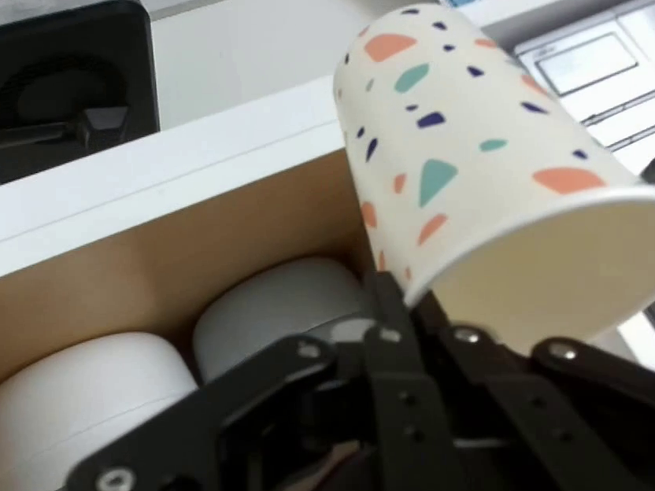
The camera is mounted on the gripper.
Prompt: Tell me the distance from the viewpoint to point (x=225, y=183). Round it. Don't use digits.
Response: Thirteen inches

Prompt: is the camera less than 2.8 inches away from point (x=383, y=221)
Answer yes or no.
Response: No

Prompt: How much farther off is point (x=74, y=261) than point (x=587, y=336)? Round it. Don't use digits.
Response: Five inches

Prompt: Could you estimate how far the patterned cup at (x=471, y=130) is from the camera? Round it. Don't use digits.
Response: Six inches

Prompt: So how far away from us is point (x=312, y=391) in this picture? Round it. Don't use digits.
Response: Five inches

Prompt: Distance from camera to point (x=171, y=57): does it exceed 60 inches? Answer yes or no.
Response: No

